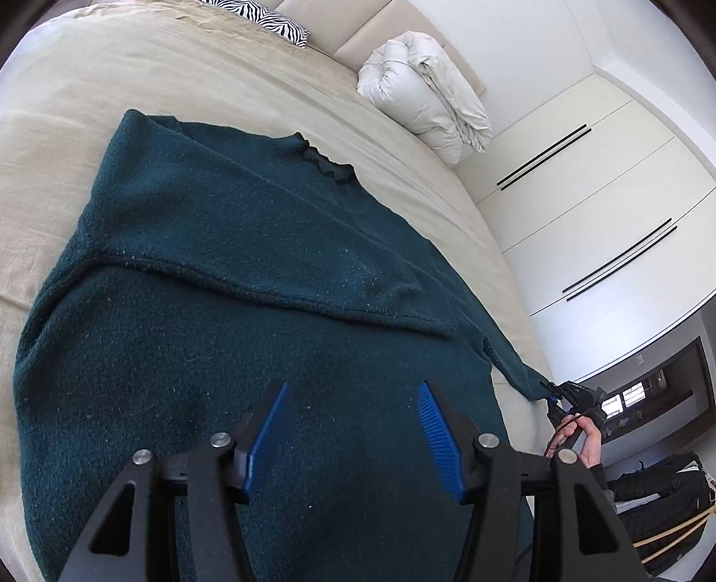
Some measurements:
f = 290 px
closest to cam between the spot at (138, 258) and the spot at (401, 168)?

the spot at (138, 258)

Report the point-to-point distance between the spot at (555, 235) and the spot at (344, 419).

202.8 cm

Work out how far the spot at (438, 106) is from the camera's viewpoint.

107.5 cm

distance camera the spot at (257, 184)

23.6 cm

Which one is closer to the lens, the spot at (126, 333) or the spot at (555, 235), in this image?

the spot at (126, 333)

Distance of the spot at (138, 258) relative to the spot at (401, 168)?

65.8 cm

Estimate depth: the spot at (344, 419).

18.1 cm

